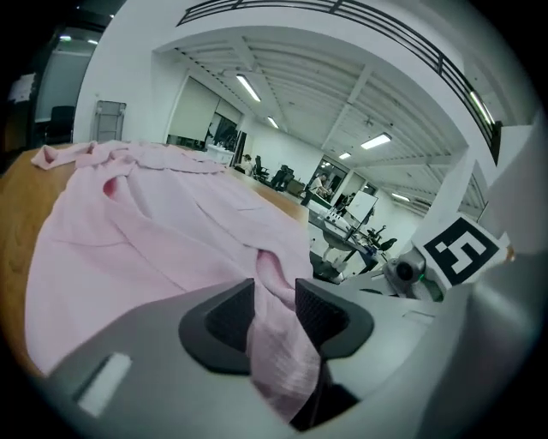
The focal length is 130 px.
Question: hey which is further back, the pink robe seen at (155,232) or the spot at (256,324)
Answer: pink robe seen at (155,232)

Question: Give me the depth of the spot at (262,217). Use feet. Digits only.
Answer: 1.1

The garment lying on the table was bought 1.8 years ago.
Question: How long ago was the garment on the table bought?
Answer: The garment was bought 1.8 years ago.

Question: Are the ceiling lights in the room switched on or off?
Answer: The ceiling lights are switched on.

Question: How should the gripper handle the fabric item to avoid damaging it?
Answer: It should hold the fabric with a gentle but secure grip and lift it slowly, without tugging.

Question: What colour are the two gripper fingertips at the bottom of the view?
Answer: The gripper fingertips are black.

